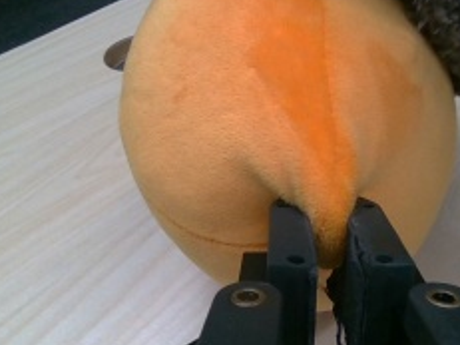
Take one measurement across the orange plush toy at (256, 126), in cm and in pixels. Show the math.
Real size ≈ 9.1 cm
Opposite edges: (122, 126), (455, 126)
Size in pixels = 455 - 122 = 333 px
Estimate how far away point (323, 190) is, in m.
0.089
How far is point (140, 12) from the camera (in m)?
0.367
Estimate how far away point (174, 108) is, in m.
0.097
